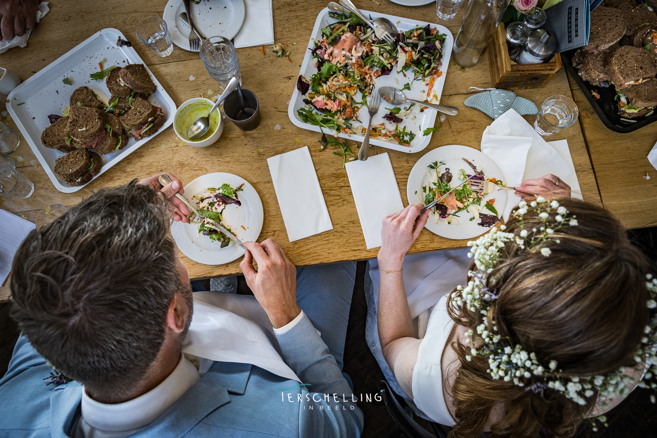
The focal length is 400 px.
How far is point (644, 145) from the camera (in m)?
0.895
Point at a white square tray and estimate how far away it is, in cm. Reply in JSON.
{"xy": [59, 94], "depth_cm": 92.1}
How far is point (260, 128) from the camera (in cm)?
90.2
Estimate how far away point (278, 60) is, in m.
0.925
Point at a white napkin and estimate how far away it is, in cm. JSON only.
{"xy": [520, 153], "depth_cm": 86.1}
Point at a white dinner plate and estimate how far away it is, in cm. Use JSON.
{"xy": [454, 165], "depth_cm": 87.7}
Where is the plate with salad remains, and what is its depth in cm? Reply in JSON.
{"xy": [366, 69], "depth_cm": 91.3}
